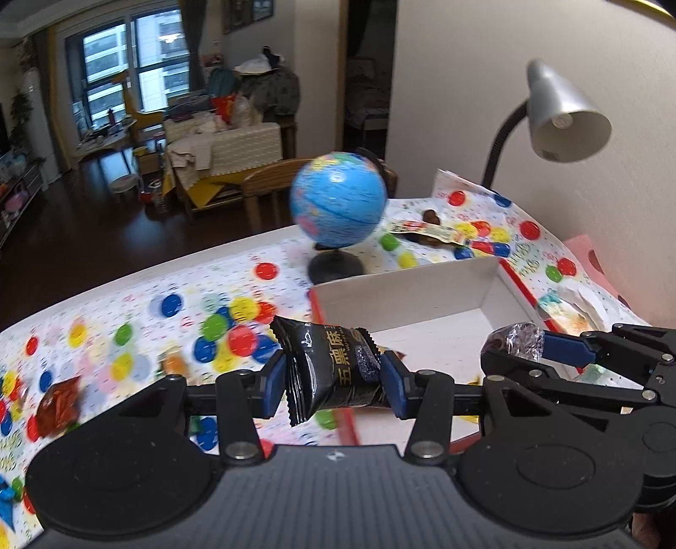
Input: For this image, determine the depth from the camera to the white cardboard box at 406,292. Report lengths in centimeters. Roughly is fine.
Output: 41
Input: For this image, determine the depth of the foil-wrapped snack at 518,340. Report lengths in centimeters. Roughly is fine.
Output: 16
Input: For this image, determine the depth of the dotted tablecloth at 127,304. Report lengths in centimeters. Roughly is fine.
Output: 47
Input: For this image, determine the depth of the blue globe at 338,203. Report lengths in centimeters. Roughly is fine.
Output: 40
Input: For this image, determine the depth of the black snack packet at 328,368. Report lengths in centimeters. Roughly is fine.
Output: 13
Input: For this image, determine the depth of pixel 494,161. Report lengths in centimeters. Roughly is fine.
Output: 57
